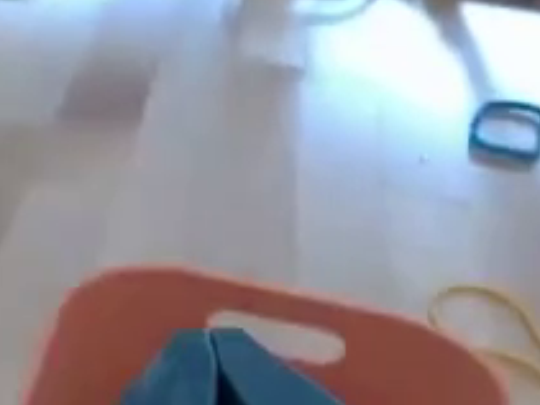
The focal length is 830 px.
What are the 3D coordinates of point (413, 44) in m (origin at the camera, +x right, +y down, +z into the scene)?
(0.098, -0.112, 0.624)

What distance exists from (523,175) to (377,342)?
0.871 ft

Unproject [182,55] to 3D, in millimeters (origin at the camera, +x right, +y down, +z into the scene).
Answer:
(-59, -97, 553)

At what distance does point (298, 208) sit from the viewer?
44.9 cm

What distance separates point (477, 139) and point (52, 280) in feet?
0.94

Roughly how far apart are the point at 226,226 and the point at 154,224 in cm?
3.7

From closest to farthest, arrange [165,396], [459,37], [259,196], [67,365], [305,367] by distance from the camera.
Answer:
[165,396]
[67,365]
[305,367]
[259,196]
[459,37]

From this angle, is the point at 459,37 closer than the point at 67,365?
No

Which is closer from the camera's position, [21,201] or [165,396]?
[165,396]

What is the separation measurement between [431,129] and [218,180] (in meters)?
0.15

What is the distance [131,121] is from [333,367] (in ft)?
0.80

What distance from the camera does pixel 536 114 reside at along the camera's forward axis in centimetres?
57.4

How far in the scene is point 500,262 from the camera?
1.469 feet

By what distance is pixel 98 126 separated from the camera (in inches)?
18.55

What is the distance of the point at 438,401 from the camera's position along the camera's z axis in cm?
27.9

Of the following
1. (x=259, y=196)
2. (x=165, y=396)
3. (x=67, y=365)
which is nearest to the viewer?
(x=165, y=396)

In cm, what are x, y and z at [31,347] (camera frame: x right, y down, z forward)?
(-10.0, 6.1, 33.7)

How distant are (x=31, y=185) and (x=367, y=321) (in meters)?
0.21

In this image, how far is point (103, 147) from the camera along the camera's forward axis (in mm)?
456

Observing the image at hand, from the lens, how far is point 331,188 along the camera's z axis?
47.0 cm

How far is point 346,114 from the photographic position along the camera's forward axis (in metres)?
0.53

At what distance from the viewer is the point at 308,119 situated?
20.48 inches

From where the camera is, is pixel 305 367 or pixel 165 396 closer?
pixel 165 396
